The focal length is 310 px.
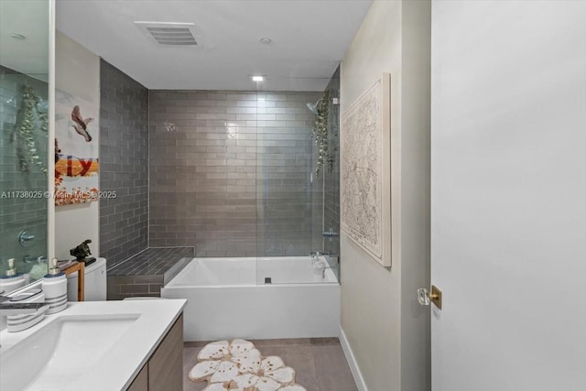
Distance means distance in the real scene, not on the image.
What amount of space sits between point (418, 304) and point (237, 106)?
297 centimetres

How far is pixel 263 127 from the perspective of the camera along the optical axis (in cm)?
332

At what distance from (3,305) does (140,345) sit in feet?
1.86

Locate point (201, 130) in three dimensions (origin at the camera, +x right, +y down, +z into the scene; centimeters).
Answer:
(-108, -77, 365)

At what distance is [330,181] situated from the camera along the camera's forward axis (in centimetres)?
302

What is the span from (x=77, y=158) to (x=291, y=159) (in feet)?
6.01

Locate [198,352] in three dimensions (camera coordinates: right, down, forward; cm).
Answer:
(-79, 132, 257)

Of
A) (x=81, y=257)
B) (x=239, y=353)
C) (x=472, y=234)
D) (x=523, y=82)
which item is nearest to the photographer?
(x=523, y=82)

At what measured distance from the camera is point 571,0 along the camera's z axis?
1.92 feet

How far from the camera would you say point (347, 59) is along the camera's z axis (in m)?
2.49

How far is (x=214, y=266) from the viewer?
3561 millimetres

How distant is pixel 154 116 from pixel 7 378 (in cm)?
314

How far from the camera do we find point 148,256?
3268 millimetres

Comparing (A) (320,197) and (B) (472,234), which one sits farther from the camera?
(A) (320,197)

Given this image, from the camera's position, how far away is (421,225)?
4.66ft

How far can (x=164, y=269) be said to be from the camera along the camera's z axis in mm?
2867

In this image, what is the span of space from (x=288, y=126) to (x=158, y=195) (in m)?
1.77

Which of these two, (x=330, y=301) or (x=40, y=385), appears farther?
(x=330, y=301)

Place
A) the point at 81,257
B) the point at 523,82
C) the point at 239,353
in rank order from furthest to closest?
the point at 239,353, the point at 81,257, the point at 523,82

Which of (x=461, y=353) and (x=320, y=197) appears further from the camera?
(x=320, y=197)

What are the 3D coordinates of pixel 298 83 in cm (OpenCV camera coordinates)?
(6, -114, 315)

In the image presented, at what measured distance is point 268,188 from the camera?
3.16m

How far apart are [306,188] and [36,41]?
2283 mm
